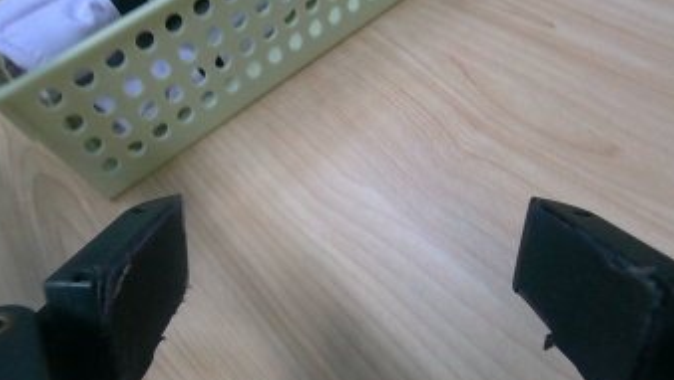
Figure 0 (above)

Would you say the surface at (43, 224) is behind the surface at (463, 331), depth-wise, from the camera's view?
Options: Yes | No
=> Yes
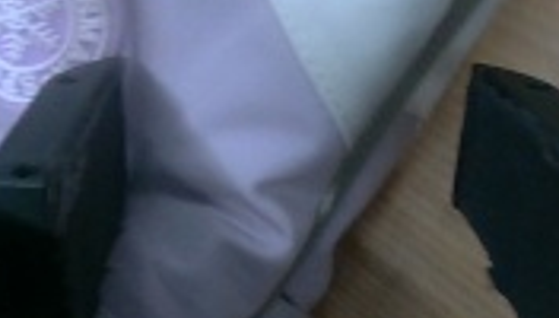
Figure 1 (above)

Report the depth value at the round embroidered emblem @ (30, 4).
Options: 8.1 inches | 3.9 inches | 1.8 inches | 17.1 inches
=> 3.9 inches
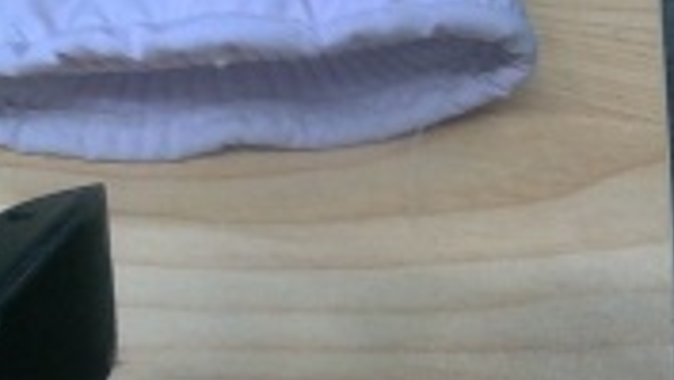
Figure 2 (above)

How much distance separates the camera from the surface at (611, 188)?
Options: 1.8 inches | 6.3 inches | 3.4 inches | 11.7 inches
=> 6.3 inches
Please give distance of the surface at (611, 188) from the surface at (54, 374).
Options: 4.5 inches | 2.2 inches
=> 4.5 inches
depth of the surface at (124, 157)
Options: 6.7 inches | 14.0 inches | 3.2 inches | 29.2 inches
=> 6.7 inches
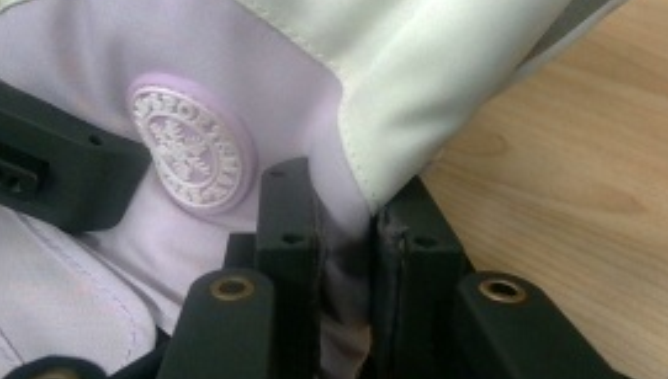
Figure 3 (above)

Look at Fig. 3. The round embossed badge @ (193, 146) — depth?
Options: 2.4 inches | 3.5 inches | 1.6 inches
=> 3.5 inches
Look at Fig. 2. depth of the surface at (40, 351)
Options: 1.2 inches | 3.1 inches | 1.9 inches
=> 3.1 inches
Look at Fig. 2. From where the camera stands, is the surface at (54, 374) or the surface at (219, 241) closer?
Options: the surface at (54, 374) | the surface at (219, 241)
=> the surface at (54, 374)
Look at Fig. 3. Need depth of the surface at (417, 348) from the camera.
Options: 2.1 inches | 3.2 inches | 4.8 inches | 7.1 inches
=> 3.2 inches
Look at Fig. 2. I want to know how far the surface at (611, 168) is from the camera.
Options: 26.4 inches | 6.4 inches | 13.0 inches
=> 6.4 inches
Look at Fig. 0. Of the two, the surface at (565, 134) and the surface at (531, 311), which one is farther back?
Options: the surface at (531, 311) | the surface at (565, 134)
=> the surface at (565, 134)
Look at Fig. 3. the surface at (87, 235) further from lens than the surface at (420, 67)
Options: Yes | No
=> Yes
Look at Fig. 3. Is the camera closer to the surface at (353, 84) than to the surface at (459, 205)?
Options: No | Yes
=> Yes
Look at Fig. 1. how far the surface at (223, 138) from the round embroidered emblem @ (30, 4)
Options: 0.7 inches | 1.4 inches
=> 1.4 inches
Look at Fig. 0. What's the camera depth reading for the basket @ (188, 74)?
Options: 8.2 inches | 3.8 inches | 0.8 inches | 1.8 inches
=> 8.2 inches
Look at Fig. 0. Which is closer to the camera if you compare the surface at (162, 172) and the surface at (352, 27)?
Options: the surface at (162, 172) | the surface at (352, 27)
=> the surface at (162, 172)
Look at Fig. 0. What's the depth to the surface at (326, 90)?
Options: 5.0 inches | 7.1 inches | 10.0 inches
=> 10.0 inches
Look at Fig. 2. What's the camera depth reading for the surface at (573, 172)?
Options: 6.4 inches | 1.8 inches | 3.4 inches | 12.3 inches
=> 6.4 inches
